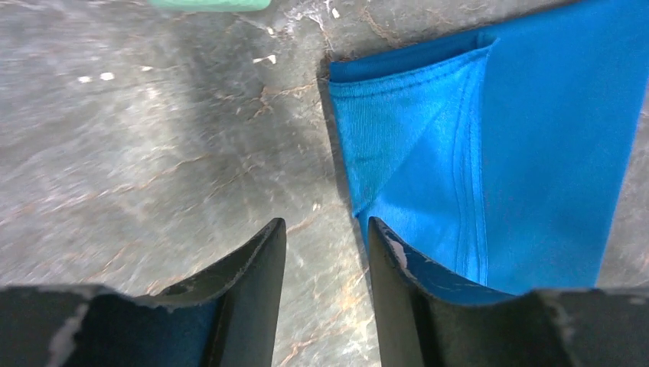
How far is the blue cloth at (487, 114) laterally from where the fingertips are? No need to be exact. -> 8cm right
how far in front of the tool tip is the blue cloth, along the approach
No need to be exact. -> 5cm
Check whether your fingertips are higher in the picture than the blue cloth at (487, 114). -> no
